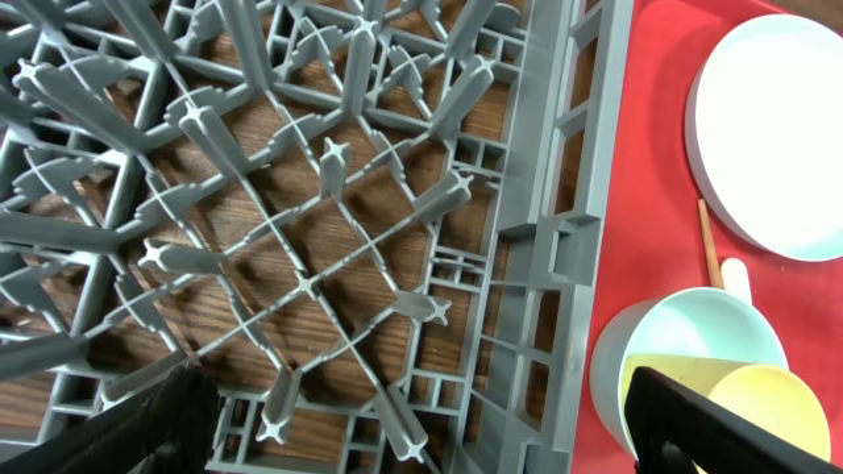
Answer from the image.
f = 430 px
**Question:** Along the approach direction, how far is the red tray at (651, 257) past the fingertips?
**Answer:** 18.9 cm.

**Question:** Determine the left-right offset of the red tray from the fingertips.
**Answer:** 15.9 cm right.

